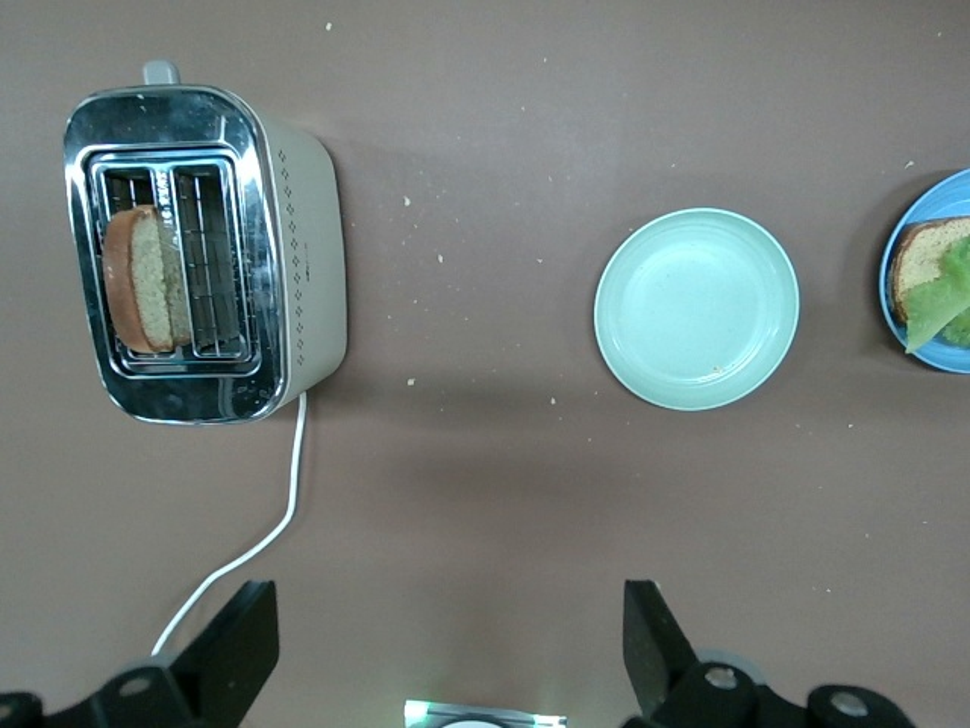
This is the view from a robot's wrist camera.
**If something struck the toaster on its left as seen in the photo, would the toaster move toward the middle or the edge of the frame?**
the middle

**Does the right side of the frame lie nearer to the toaster than the left side does?**
no

